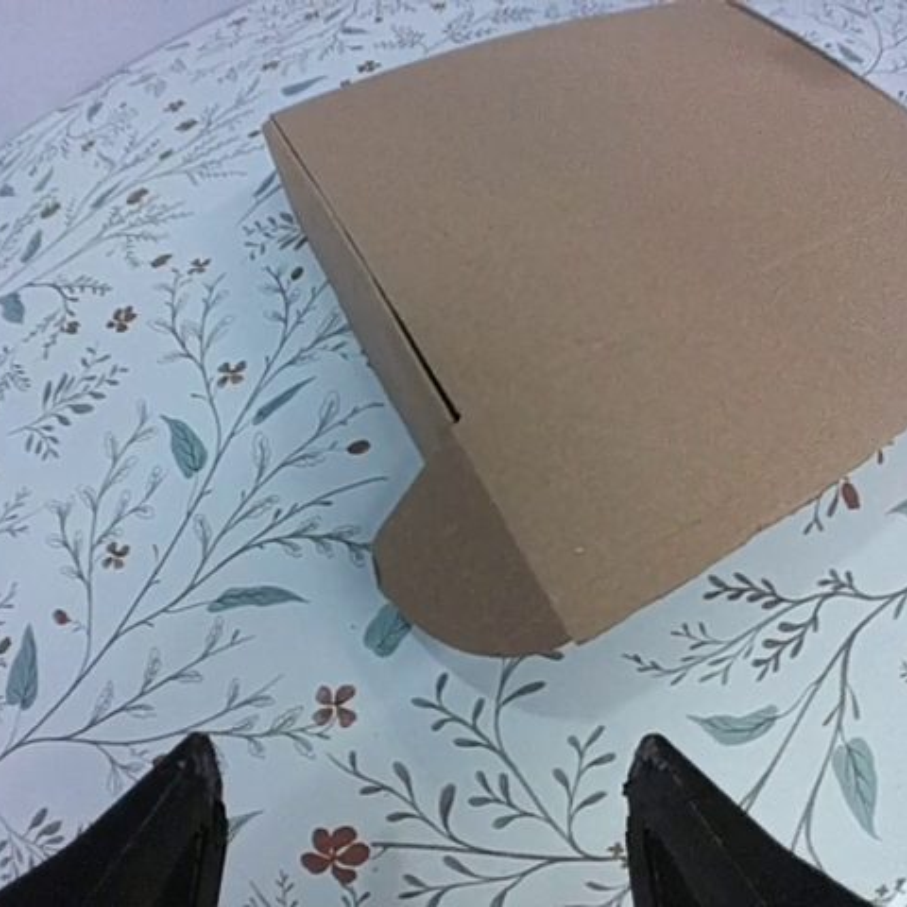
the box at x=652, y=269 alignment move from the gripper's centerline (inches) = right by 2.5 / up by 2.4
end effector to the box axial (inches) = 4.4
